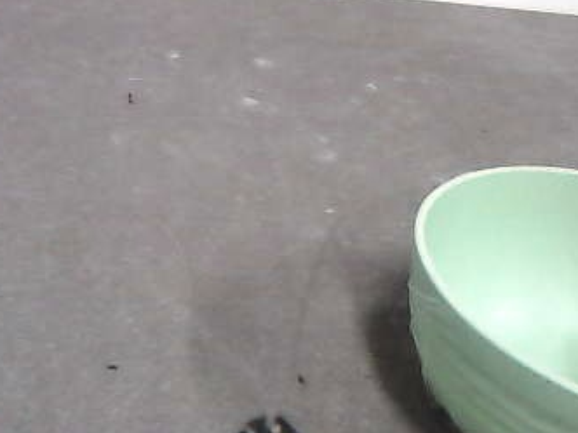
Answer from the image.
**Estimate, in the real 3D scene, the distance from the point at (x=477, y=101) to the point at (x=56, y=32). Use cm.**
30.9

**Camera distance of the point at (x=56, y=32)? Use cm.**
57.9

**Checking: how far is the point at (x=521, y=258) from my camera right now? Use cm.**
33.7

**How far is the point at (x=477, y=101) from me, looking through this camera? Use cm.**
59.0

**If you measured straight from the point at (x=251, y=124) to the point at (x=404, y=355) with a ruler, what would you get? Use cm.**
21.8

